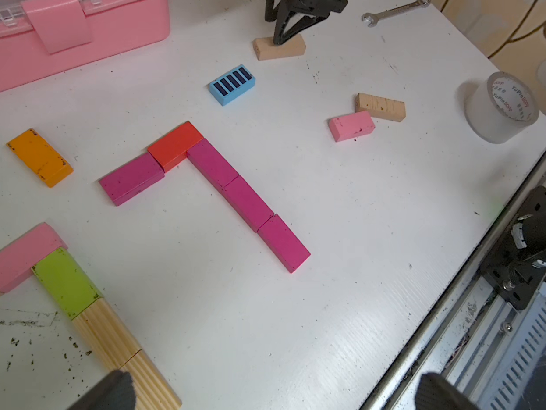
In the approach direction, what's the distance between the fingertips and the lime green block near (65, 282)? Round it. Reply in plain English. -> Along the gripper's pointing direction, the lime green block near (65, 282) lies ahead of the fingertips by 15 cm.
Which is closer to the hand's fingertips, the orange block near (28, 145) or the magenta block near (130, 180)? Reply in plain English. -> Of the orange block near (28, 145) and the magenta block near (130, 180), the manipulator's fingertips sit nearer to the magenta block.
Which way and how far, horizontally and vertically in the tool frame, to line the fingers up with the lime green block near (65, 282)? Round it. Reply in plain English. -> In the end effector's frame, pointing the fingers straight at the lime green block near (65, 282) calls for a shift of 19 cm to the left and 8 cm down.
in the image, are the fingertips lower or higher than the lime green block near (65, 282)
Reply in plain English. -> In the image, the fingertips appear lower than the lime green block near (65, 282).
